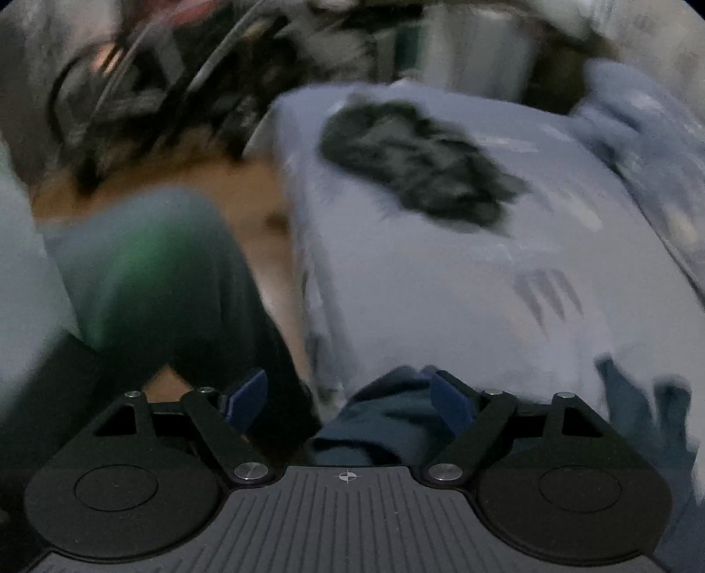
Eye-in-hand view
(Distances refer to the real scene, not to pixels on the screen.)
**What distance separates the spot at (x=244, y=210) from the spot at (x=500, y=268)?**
92.9 cm

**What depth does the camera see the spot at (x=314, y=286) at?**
37.5 cm

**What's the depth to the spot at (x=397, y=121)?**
49.1 cm

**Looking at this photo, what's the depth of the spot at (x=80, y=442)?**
5.3 cm

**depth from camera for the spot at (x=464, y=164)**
44.5 cm

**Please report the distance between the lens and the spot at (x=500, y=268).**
40.3 cm

